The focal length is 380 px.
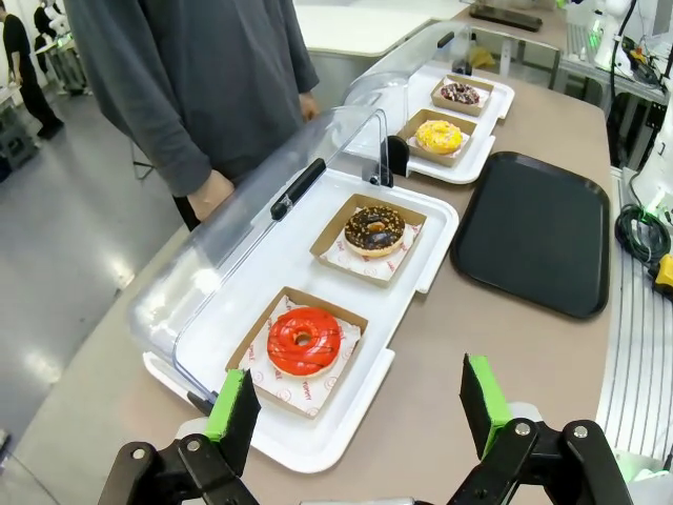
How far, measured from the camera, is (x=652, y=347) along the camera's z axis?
0.554 meters

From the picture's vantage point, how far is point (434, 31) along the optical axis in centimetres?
74.7

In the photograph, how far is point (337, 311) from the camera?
0.491 metres

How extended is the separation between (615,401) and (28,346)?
89.08 inches

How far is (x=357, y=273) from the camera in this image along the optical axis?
0.536m

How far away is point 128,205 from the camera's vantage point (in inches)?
79.52

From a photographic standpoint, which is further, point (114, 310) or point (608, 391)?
point (114, 310)

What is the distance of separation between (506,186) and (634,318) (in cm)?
39.1

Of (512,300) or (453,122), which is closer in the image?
(512,300)

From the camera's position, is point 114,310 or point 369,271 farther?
point 114,310

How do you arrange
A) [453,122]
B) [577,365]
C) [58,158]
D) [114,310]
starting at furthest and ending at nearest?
[58,158], [114,310], [453,122], [577,365]

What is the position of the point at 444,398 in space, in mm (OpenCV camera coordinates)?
(132, 171, 432)

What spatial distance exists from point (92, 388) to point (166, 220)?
960mm

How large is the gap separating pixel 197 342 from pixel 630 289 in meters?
0.841

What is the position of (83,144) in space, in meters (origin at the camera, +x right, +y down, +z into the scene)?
(-2.138, -0.961, 2.628)

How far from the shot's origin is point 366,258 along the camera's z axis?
22.46 inches

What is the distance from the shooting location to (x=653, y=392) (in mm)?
498

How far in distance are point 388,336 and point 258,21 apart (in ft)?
2.000

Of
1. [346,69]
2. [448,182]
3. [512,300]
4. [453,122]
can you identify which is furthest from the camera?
[346,69]

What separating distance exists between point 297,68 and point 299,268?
0.547m

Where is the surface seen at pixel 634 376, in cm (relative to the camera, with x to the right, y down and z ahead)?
(55.3, 21.8, 52.8)

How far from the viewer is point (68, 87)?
3.512 metres

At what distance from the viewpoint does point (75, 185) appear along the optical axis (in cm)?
224.8
